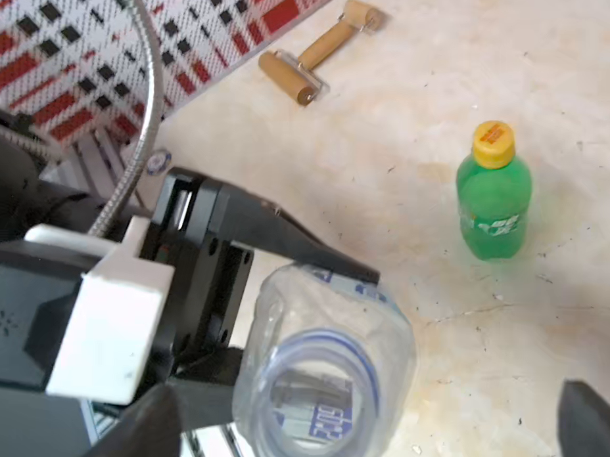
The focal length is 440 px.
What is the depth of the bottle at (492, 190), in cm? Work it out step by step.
Real span ≈ 5.8 cm
Endpoints: (457, 190), (531, 190)
Apparent span = 531 - 457 = 74 px
Distance = focal length * real span / apparent span = 440 * 5.8 / 74 = 34.5 cm
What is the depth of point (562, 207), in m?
0.453
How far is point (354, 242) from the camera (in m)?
0.481
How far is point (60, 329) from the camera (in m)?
0.113
